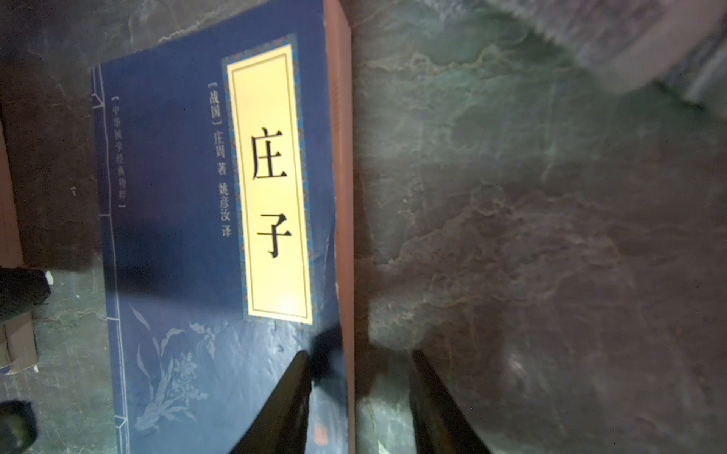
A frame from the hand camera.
Tell me the distance between the camera and the point at 599,203. (in cm) No need to be exact.
8 cm.
Tell me the distance between the camera and the point at 250,340. (in cm) No need to be exact.
11 cm.
Tell me the distance between the camera and the point at 490,85. (in cm) No need to be exact.
9 cm.
